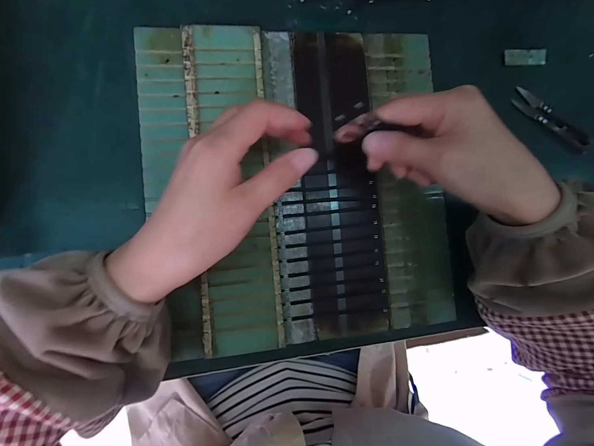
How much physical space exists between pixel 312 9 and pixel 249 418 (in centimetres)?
42.3

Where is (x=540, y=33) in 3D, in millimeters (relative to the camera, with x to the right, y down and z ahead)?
(249, -194, 312)

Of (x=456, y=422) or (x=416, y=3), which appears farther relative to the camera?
(x=456, y=422)

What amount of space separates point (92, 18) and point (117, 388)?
0.904 feet

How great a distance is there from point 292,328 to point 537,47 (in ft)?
1.179

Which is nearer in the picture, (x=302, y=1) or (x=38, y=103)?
(x=38, y=103)

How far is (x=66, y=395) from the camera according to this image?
0.158m

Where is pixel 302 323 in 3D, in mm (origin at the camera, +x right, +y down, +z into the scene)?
(5, 85, 259)

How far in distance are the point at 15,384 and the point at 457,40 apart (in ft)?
1.342

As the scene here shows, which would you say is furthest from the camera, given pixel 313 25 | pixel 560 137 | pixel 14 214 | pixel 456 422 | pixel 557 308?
pixel 456 422

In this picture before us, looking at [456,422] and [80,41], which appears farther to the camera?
[456,422]

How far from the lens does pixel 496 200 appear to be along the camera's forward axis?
0.192m

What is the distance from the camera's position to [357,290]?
266 mm

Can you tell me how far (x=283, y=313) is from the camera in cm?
25.5

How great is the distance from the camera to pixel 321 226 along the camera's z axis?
0.266 meters

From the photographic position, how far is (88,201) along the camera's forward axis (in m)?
0.240

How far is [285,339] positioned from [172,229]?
140 mm

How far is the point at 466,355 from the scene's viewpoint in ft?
3.546

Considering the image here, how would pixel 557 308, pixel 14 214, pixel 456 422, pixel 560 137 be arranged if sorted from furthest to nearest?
pixel 456 422
pixel 560 137
pixel 14 214
pixel 557 308

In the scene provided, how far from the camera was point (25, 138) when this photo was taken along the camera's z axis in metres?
0.235

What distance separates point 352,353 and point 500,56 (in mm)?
388

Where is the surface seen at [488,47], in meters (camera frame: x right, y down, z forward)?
(0.190, -0.173, 0.301)

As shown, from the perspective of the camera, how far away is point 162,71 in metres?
0.250
